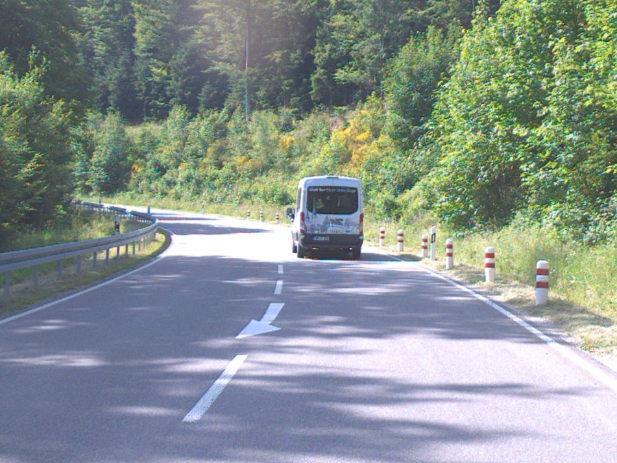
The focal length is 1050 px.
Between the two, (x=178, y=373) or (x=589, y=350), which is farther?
(x=589, y=350)

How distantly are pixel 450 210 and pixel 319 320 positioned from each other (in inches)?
867

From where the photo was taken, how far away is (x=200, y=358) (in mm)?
11343

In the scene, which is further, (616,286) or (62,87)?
(62,87)

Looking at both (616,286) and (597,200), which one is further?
(597,200)

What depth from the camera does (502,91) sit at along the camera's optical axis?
31.7m

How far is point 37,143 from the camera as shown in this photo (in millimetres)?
46768

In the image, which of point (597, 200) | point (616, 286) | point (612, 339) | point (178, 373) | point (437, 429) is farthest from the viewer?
point (597, 200)

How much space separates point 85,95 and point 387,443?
62856 millimetres

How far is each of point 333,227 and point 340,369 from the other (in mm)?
21211

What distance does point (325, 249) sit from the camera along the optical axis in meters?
31.7

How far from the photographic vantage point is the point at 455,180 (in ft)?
117

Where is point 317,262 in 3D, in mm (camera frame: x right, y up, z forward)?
(288, -859, 31037)

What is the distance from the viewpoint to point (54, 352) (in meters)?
11.9

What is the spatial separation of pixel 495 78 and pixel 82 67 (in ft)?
141

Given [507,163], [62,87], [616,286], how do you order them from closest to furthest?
[616,286] < [507,163] < [62,87]

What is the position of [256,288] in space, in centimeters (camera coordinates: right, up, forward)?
(-102, -109, 2114)

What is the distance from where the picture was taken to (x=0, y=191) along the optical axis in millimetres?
37299

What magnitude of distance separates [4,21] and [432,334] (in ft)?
176

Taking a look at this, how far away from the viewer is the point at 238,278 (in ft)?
78.3

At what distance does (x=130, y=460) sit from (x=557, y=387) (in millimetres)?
4291

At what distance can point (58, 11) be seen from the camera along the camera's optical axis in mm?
66305

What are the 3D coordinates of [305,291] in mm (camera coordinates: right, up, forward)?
(-53, -1104, 20238)
